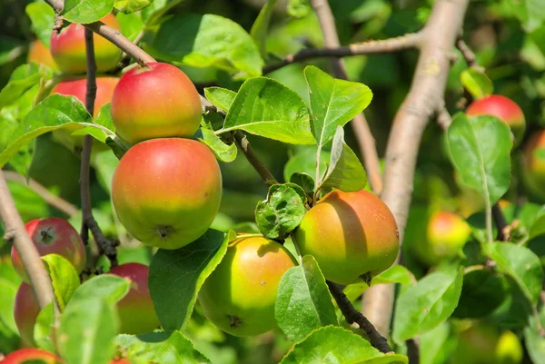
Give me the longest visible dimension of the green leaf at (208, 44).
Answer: 8.4 cm
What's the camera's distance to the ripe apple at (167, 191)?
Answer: 64.4 cm
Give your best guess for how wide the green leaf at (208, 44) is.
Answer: 4.1 cm
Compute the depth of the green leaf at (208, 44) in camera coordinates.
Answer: 88.3 cm
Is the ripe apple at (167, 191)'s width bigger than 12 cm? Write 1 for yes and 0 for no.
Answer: 0
